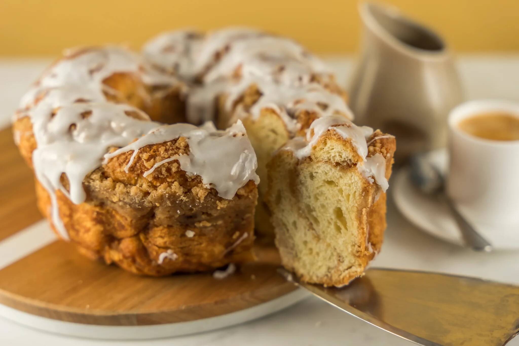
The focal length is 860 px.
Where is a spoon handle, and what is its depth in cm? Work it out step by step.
Location: (468, 230)
Edge pixels: (445, 196), (484, 251)
Size in the image = √((484 − 445)² + (251 − 196)²) = 67 px
Physical size ≈ 4.4 cm
Distance from the camera = focal length × physical size / size in the image = 860 × 4.4 / 67 = 56.5 cm
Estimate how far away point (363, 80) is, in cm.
66.1
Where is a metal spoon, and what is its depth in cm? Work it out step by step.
Location: (437, 187)
Edge pixels: (412, 158), (484, 251)
Size in the image = √((484 − 412)² + (251 − 158)²) = 118 px
Physical size ≈ 8.5 cm
Distance from the camera = focal length × physical size / size in the image = 860 × 8.5 / 118 = 61.9 cm
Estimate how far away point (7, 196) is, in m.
0.604
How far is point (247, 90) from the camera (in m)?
0.576
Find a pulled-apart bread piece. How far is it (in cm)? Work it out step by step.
Location: (330, 200)
Edge pixels: (316, 283), (343, 117)
Size in the image = √((343 − 316)² + (283 − 117)²) = 168 px
Physical size ≈ 9.6 cm
Distance from the camera = focal length × physical size / size in the image = 860 × 9.6 / 168 = 49.1 cm
